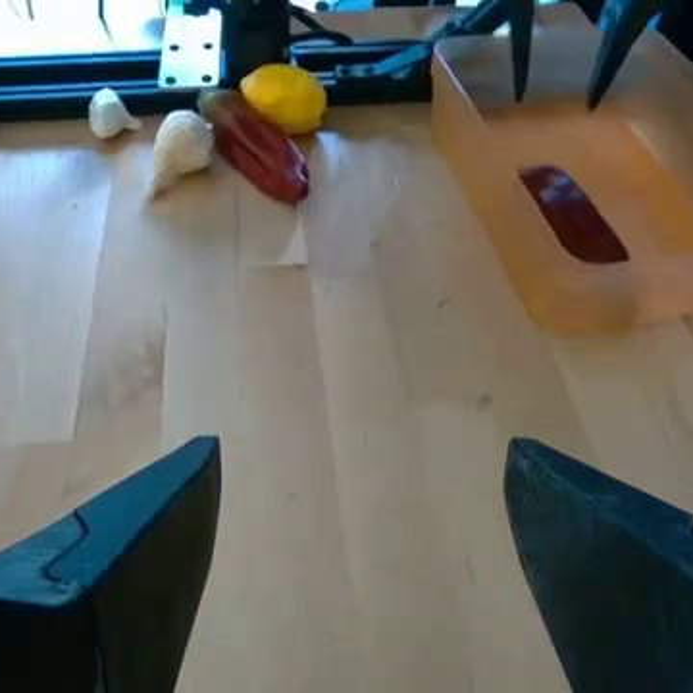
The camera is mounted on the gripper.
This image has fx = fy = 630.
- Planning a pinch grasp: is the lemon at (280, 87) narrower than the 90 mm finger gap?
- yes
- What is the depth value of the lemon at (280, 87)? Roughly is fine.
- 19 in
